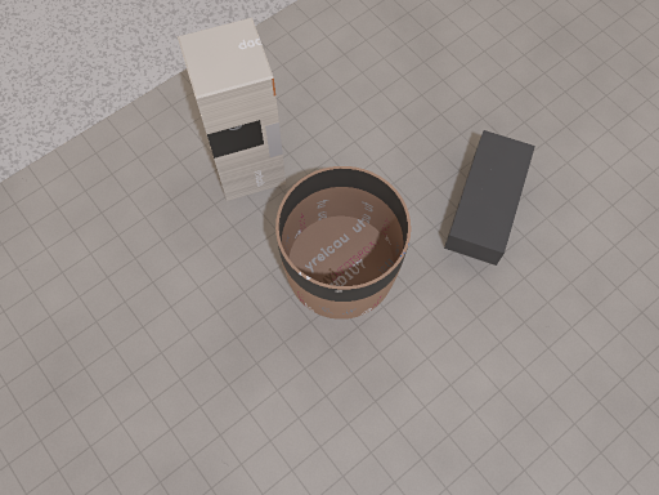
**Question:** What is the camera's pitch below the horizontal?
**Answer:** 67°

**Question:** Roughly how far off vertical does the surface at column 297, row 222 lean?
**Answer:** 3°

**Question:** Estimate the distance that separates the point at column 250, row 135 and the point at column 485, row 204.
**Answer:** 5.1 inches

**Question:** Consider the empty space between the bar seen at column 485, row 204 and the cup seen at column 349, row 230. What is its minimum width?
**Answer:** 1.1 inches

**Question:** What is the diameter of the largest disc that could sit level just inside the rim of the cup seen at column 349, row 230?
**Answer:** 2.4 inches

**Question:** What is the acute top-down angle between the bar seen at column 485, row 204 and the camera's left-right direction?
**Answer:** 70°

